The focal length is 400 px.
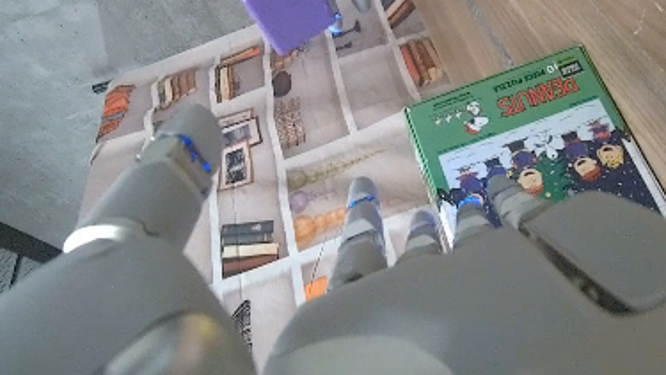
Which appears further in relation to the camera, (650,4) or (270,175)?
(270,175)

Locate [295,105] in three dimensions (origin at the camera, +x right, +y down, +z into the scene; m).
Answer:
(-0.076, -0.169, 0.901)

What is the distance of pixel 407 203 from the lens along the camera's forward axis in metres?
0.697

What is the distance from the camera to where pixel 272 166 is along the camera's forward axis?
834mm

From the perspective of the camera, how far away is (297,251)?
71.6 cm

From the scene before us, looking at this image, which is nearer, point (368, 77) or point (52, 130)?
point (368, 77)

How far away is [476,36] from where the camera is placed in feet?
1.776

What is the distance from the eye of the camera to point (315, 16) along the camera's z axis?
0.235 m

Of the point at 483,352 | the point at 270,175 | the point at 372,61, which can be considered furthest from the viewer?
the point at 372,61

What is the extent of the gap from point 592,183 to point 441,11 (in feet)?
1.756

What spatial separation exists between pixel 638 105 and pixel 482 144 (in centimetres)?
11.0

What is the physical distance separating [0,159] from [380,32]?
47.19 inches

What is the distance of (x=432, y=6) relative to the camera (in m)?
0.754

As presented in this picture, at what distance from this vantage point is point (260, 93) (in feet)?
3.141

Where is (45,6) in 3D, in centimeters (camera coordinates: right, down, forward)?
(-64.9, -38.8, 100.8)

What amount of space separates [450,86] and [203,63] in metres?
0.650

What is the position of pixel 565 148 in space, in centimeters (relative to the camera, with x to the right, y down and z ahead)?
(17.2, -2.6, 27.0)

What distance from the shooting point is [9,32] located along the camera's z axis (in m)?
1.049

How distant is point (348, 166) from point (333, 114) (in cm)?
13.0

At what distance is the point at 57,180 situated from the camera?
1453 mm

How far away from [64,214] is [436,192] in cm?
164.6

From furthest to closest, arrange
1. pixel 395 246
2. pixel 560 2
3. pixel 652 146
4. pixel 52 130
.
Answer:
pixel 52 130 > pixel 395 246 > pixel 560 2 > pixel 652 146
